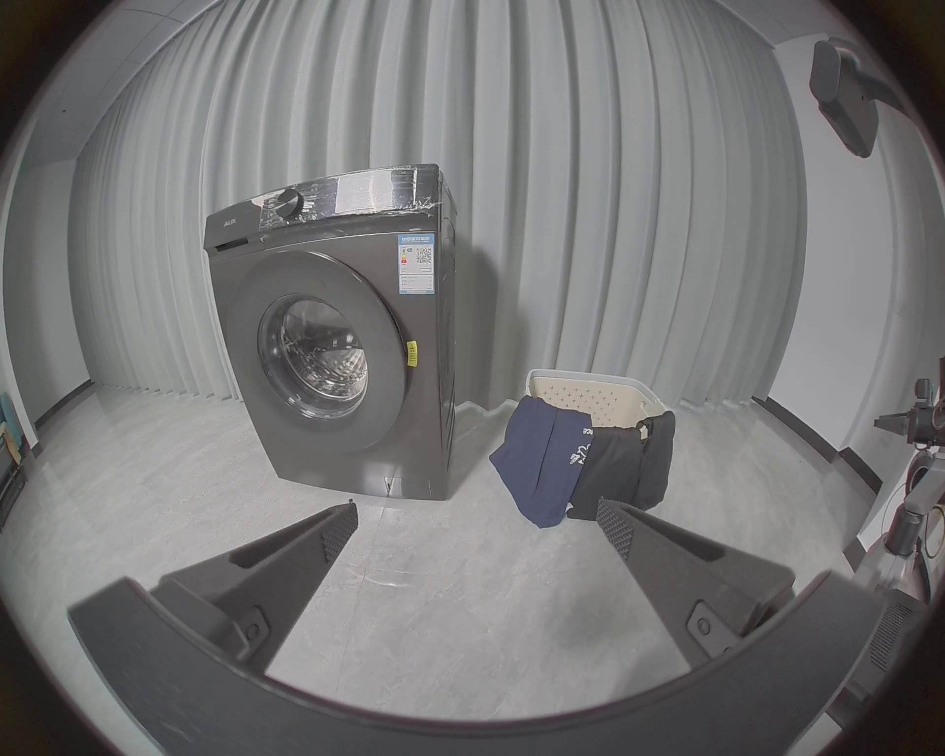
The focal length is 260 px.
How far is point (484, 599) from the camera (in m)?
0.470
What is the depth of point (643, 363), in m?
1.122
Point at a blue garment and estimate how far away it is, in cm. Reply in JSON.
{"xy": [539, 460], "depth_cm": 56.4}
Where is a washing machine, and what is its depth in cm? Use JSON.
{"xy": [332, 274], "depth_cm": 40.7}
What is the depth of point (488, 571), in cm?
53.7
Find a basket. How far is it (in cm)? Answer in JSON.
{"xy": [615, 402], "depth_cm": 77.6}
